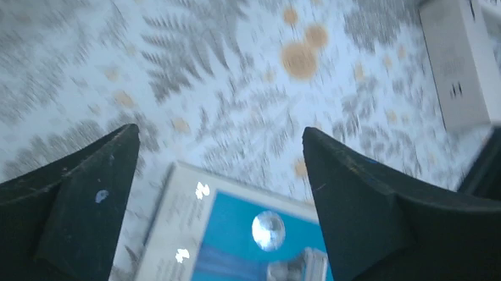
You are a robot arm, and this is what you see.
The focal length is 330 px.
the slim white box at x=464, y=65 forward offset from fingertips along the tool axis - 187 millimetres
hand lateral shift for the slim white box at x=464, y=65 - right 278 millimetres
